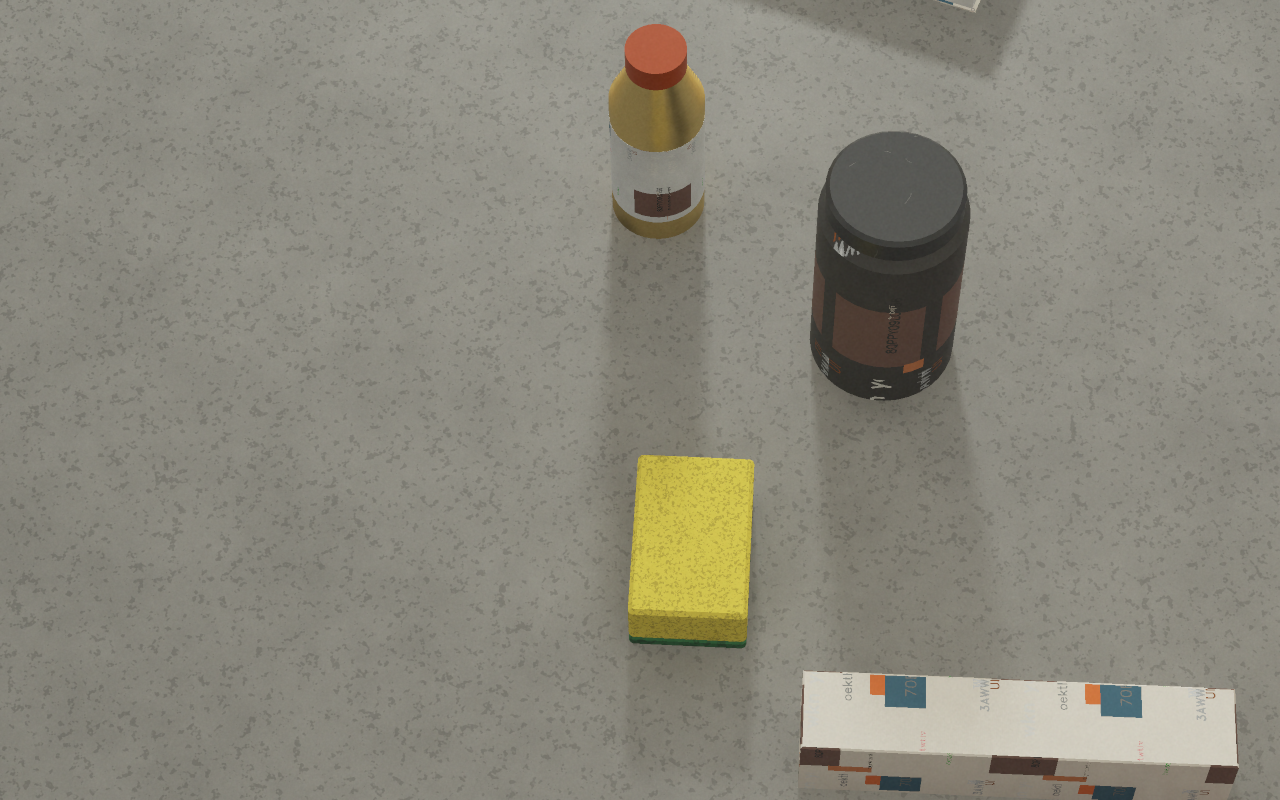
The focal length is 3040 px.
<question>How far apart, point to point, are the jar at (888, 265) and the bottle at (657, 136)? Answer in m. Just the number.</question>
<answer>0.15</answer>
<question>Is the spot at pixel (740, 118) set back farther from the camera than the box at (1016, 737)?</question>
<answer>Yes</answer>
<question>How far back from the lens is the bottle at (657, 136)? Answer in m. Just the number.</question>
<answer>1.48</answer>
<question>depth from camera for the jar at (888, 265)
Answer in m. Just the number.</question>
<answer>1.40</answer>
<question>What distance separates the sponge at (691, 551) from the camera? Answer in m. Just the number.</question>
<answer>1.42</answer>
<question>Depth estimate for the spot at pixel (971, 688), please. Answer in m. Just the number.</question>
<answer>1.37</answer>
